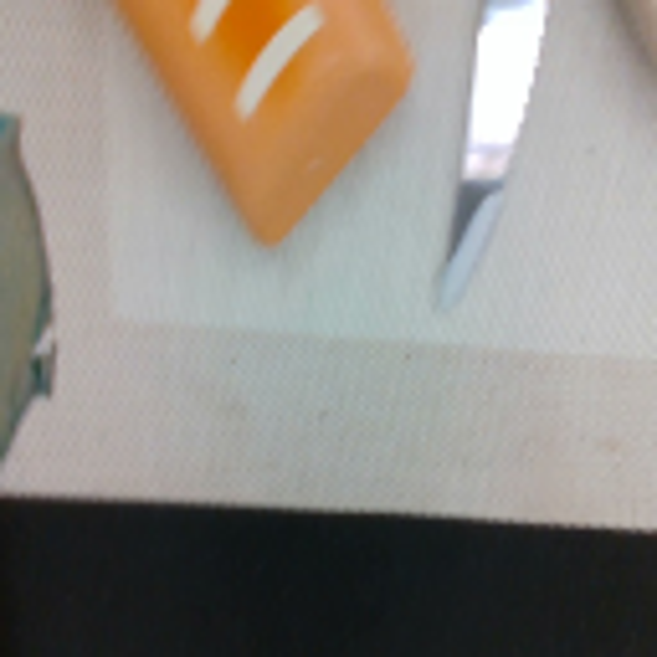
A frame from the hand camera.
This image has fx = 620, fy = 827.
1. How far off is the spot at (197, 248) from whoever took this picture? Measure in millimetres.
Approximately 195 millimetres.
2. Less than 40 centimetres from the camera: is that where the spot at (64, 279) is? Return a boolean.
true
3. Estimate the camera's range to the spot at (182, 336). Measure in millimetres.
Looks like 202 millimetres.
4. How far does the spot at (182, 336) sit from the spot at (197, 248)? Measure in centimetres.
The distance is about 2.3 centimetres.
